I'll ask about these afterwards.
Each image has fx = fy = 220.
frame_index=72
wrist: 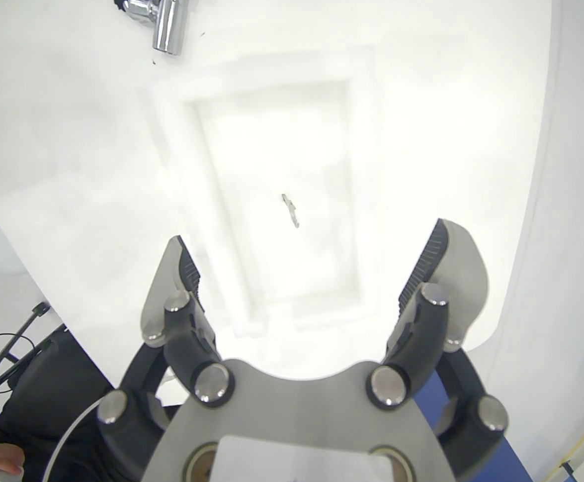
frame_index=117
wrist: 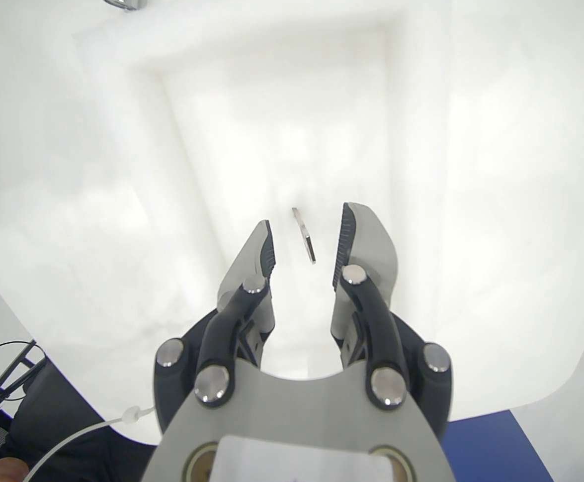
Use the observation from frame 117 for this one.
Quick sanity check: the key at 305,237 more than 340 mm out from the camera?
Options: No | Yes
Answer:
No
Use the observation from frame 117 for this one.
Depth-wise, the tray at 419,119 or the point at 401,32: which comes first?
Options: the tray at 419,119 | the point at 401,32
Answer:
the point at 401,32
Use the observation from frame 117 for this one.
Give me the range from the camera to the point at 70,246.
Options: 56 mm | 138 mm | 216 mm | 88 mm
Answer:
216 mm
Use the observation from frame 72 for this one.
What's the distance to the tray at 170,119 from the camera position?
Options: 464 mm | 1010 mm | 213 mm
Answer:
213 mm
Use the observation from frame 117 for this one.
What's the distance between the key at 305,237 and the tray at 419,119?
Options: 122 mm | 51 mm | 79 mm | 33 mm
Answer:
122 mm
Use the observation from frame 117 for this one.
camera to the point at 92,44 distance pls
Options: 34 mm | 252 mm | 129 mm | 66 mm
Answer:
129 mm
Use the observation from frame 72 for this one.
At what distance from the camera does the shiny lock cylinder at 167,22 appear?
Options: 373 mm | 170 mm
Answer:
170 mm
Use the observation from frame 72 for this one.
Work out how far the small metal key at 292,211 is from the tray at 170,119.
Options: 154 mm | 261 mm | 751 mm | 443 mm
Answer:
154 mm
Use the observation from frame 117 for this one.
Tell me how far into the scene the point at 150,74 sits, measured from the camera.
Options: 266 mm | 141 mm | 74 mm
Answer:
141 mm
